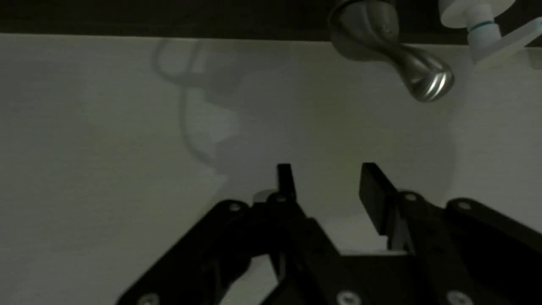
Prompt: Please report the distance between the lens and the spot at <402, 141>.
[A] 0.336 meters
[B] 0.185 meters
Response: [A] 0.336 meters

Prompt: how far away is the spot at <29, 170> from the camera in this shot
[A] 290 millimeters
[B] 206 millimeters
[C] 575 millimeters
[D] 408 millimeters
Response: [A] 290 millimeters

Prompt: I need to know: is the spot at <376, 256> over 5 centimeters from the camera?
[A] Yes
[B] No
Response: [A] Yes

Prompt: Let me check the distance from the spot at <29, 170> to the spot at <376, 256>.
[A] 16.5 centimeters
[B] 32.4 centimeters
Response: [B] 32.4 centimeters

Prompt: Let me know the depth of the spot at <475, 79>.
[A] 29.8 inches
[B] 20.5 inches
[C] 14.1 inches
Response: [C] 14.1 inches

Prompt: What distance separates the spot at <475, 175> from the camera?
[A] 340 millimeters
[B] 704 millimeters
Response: [A] 340 millimeters

